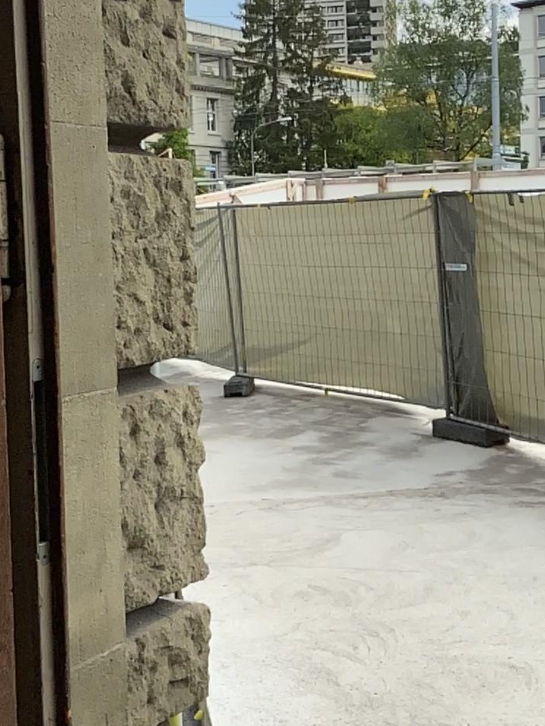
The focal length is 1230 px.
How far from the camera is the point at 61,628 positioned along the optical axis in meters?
2.07

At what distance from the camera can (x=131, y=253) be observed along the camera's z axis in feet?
8.20

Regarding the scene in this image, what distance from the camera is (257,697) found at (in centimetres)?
402

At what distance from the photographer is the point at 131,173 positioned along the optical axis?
8.16 ft

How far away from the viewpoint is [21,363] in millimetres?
1949

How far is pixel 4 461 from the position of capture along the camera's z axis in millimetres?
1876

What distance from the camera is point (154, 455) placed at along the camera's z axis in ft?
8.73
